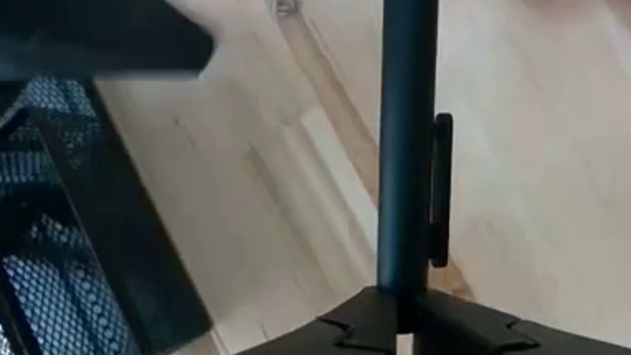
The point at (443, 63) has a depth from the camera of 18 centimeters.
Of the two, the point at (294, 68) and the point at (422, 336), the farther is the point at (294, 68).
The camera sees the thin black pen near (403, 103) at a depth of 9 centimeters.
Of the point at (357, 255) and the point at (129, 114), the one with the larger depth is the point at (129, 114).
The camera sees the point at (146, 314) at a depth of 21 centimeters.
